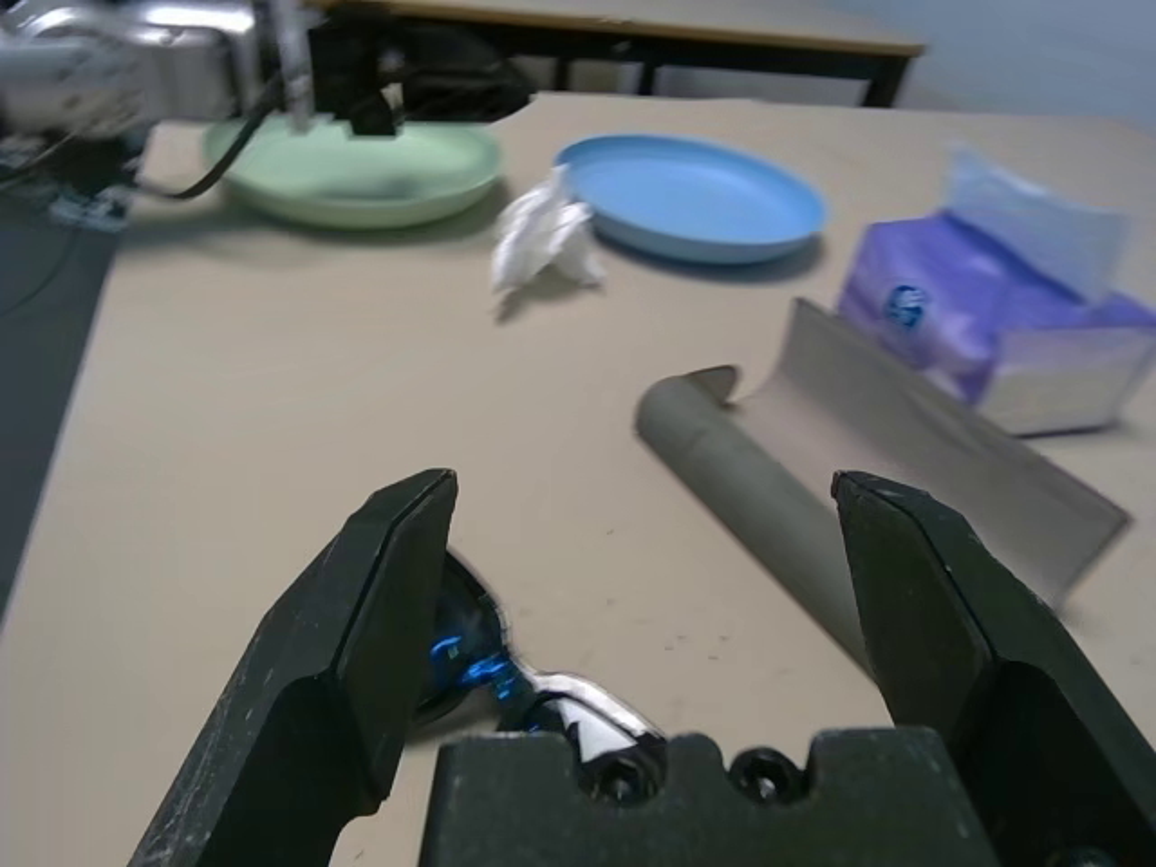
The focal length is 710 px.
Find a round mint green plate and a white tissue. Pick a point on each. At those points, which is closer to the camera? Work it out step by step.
Round mint green plate: at (331, 179), depth: about 46.1 cm
White tissue: at (544, 226), depth: about 37.0 cm
Depths: 37.0 < 46.1
Answer: white tissue
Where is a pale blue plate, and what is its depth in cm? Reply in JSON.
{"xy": [692, 199], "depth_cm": 51.5}
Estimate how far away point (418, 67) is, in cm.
37.9
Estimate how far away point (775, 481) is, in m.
0.258
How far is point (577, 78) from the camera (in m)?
1.380
